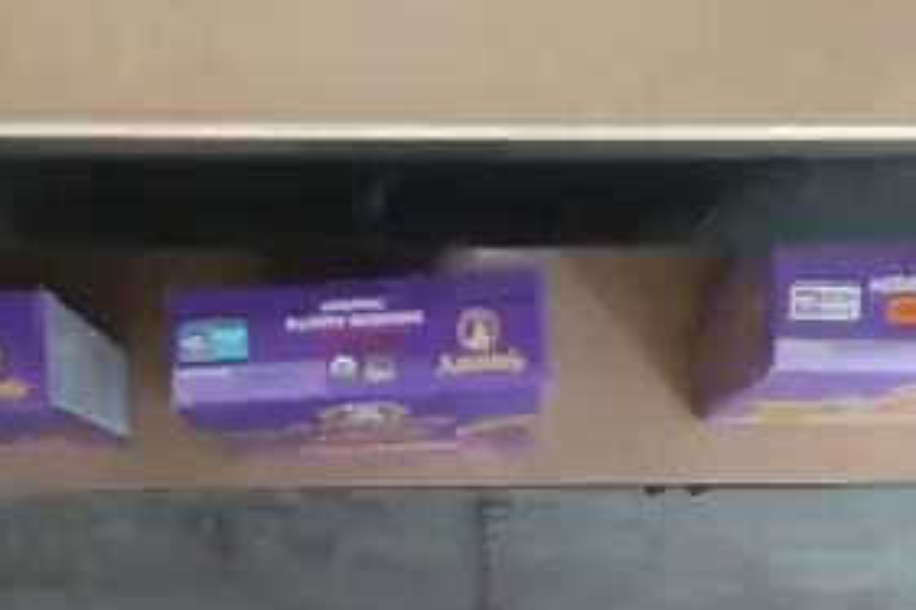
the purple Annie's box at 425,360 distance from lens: 71.5 centimetres.
